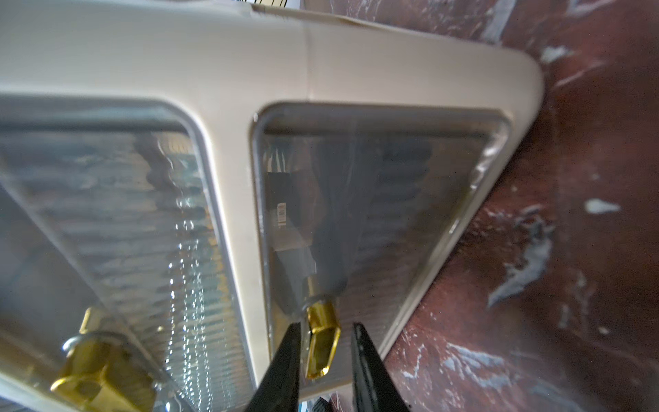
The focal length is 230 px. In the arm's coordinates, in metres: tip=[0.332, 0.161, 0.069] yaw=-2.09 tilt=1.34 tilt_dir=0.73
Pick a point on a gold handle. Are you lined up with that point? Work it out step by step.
Gold handle: pixel (321, 343)
Going straight down, the gripper lands at: (324, 334)
Offset right in the image ≈ 0.002 m
Offset up in the image ≈ -0.001 m
Image right, in the arm's axes = (cos(yaw), sin(yaw)) = (cos(-2.09), sin(-2.09)) = (-0.496, -0.868)
Image up, in the arm's axes = (-sin(yaw), cos(yaw)) = (0.868, -0.496)
Move = offset right * image right + offset up * image up = 0.002 * (-0.496, -0.868) + (-0.001) * (0.868, -0.496) = (-0.002, -0.001) m
Target = tip + move = (0.332, 0.161) + (-0.002, -0.001) = (0.330, 0.160) m
Length of the move = sqrt((-0.002)^2 + (-0.001)^2) = 0.002 m
Lined up (within 0.02 m)? 0.002 < 0.02, so yes
